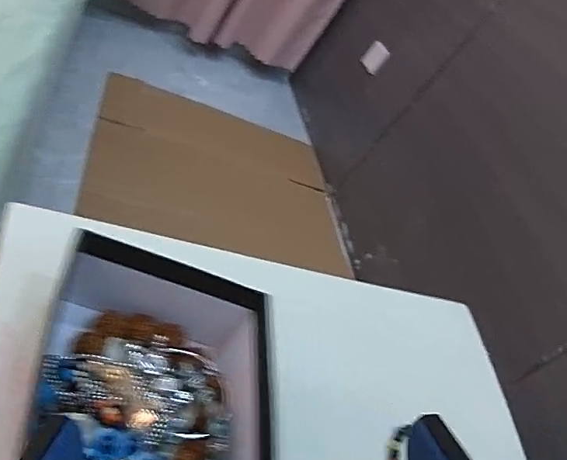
Q1. Which is at a greater distance from the camera, the spot at pixel (484, 15) or the black square box at (238, 395)? Reply in plain English.
A1. The spot at pixel (484, 15), it's more distant.

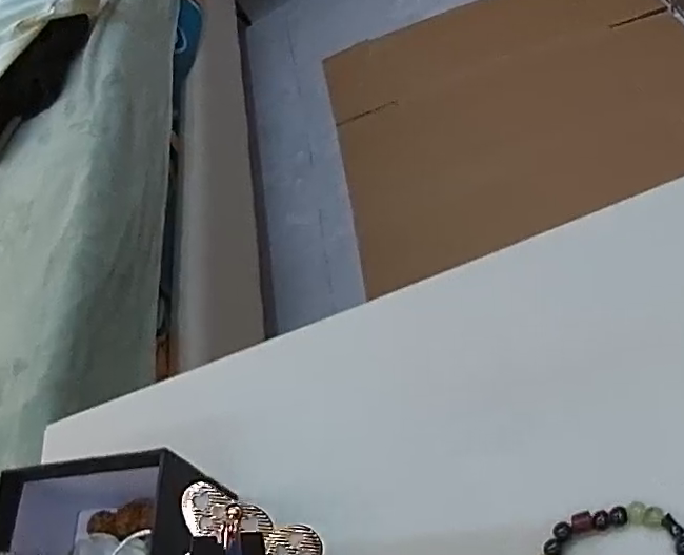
Q2. Which is at a greater distance from the camera, the spot at pixel (303, 12) or the gold heart-shaped ornament at (295, 545)? Reply in plain English.
A2. The spot at pixel (303, 12), it's more distant.

